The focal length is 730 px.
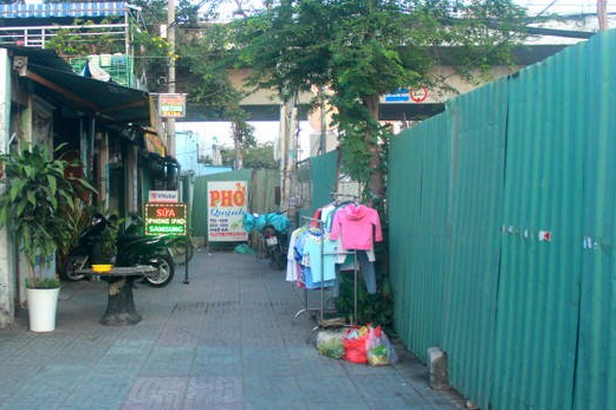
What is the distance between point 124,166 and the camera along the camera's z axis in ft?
63.9

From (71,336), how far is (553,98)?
21.4 ft

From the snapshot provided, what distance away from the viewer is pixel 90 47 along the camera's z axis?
16.5 metres

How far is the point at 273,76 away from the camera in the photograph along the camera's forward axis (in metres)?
9.92

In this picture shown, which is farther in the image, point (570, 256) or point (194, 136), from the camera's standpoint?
point (194, 136)

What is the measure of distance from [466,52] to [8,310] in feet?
21.9

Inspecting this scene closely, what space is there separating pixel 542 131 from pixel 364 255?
12.8 feet

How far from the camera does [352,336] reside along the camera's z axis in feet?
25.9

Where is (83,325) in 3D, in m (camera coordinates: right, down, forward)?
(-3.01, 1.62, 9.55)

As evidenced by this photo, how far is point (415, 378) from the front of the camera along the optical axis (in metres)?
7.10

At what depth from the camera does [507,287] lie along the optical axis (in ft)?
17.4

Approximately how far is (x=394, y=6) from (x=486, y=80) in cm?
179

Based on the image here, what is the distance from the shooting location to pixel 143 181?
23.3 meters

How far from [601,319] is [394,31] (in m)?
5.39

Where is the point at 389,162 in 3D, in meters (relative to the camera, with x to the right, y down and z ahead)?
(1.00, -0.53, 9.22)

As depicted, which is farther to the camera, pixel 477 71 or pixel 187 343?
pixel 477 71

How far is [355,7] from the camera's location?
349 inches

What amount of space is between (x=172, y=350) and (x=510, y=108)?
4719 millimetres

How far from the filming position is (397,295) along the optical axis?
8.67 m

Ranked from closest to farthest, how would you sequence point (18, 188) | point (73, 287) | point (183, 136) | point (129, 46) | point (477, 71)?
point (18, 188) → point (477, 71) → point (73, 287) → point (129, 46) → point (183, 136)

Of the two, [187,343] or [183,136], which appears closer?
[187,343]

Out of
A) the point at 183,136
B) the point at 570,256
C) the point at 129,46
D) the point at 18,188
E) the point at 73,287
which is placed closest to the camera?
the point at 570,256

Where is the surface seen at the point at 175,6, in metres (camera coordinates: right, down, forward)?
(-4.05, -6.06, 22.13)
